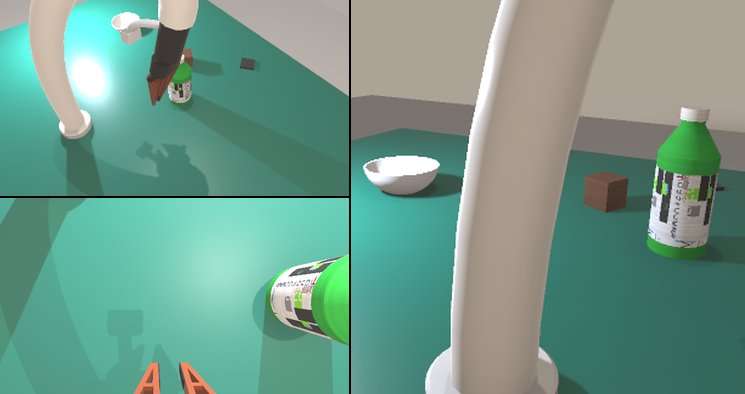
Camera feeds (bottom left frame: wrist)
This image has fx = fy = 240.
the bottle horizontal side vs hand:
right
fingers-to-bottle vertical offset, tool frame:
4 cm up
